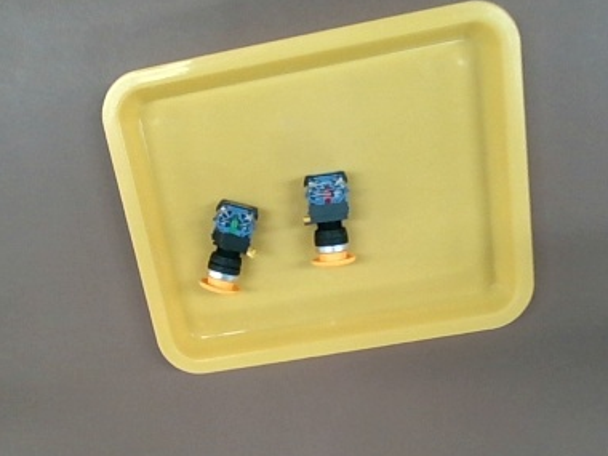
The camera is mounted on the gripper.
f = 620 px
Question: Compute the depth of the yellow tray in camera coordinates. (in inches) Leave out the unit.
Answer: 20.2

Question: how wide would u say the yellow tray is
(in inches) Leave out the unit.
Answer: 13.2

